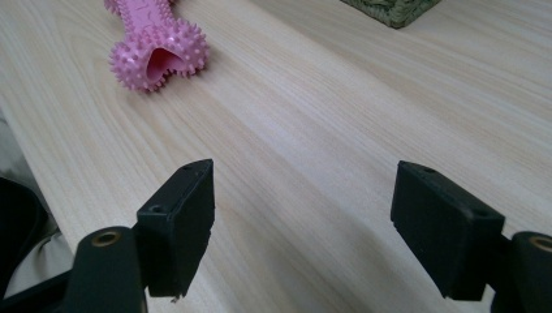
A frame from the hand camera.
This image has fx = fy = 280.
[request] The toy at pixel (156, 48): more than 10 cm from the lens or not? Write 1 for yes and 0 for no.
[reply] 1
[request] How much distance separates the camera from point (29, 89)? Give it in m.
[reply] about 0.200 m
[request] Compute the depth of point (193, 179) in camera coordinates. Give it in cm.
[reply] about 8.2 cm
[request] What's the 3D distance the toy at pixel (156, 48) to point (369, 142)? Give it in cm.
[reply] about 13.5 cm
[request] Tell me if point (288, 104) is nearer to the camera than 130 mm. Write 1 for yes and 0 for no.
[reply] 0
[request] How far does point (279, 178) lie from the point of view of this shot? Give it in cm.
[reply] about 14.2 cm
